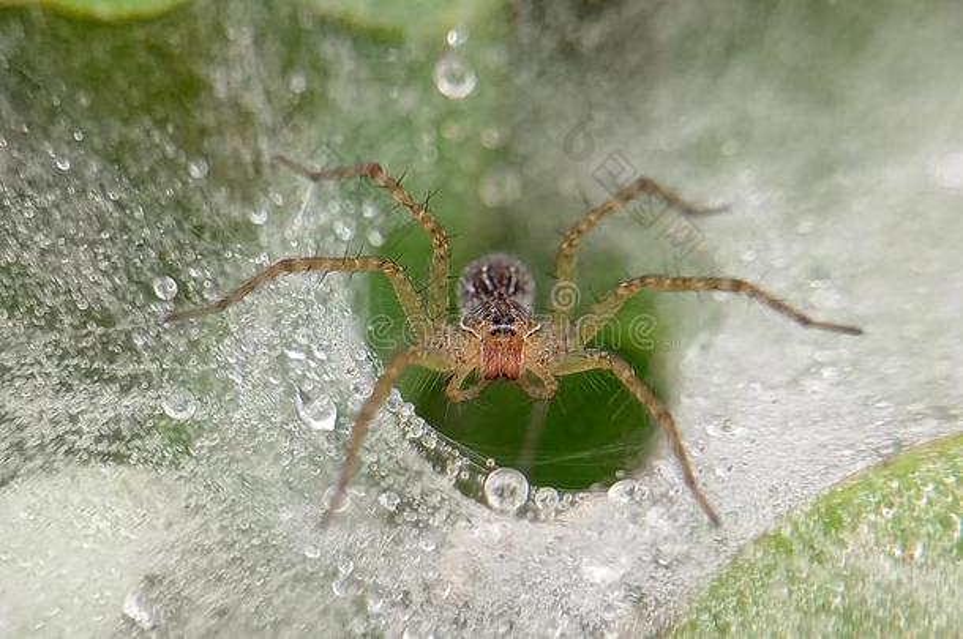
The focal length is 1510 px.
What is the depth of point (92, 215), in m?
0.05
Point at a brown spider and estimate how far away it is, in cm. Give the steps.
Position in the image: (505, 317)
Edge pixels: (164, 317), (861, 332)
Size in pixels = √((861 − 164)² + (332 − 317)²) = 697 px
Physical size ≈ 3.0 cm
Distance from the camera = focal length × physical size / size in pixels = 1510 × 3.0 / 697 = 6.5 cm
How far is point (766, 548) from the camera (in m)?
0.05
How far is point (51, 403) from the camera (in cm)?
5.1
